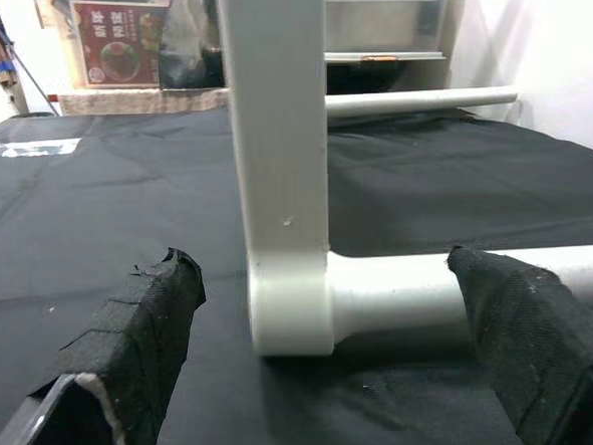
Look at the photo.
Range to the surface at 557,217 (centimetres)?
36.3cm

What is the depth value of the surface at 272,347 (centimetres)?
19.3cm

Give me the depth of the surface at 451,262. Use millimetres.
109mm

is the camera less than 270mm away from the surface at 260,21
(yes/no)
yes

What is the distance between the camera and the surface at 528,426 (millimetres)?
74mm

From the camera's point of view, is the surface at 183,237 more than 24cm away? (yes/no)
yes

